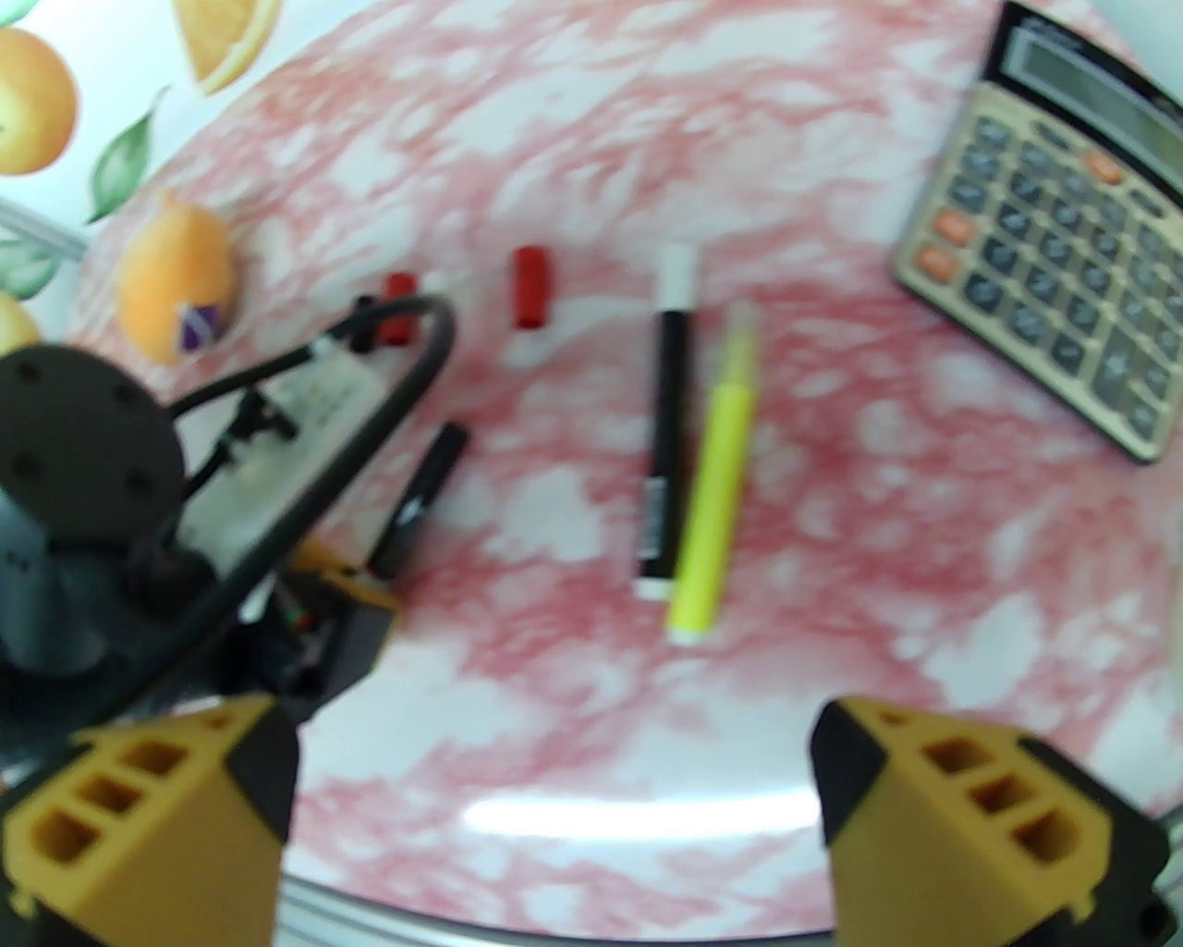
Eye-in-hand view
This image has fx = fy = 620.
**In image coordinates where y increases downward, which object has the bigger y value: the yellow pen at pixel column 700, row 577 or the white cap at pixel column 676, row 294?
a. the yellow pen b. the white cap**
a

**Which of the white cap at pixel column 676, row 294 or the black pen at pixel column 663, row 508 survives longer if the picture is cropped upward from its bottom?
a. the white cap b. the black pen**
a

